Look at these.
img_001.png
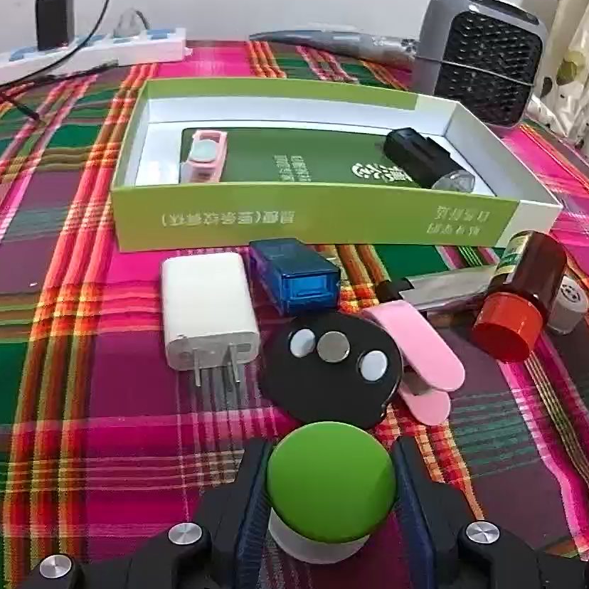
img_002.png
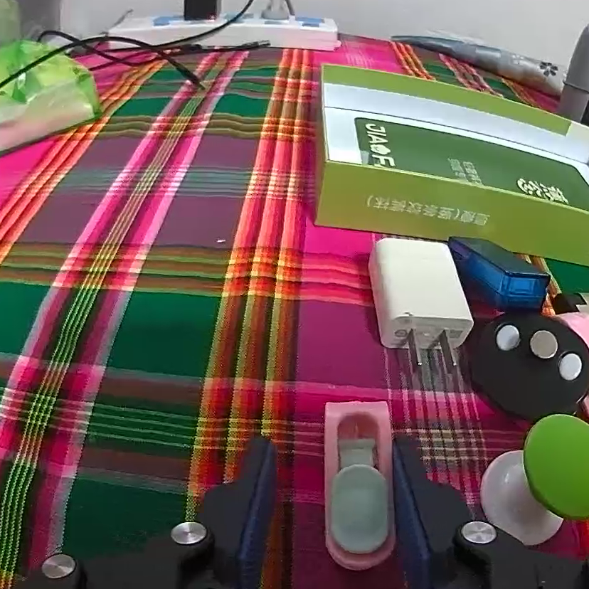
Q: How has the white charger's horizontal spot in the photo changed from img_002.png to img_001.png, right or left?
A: left
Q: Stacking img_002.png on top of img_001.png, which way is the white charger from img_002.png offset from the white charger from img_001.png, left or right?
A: right
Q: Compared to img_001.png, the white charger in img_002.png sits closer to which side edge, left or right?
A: right
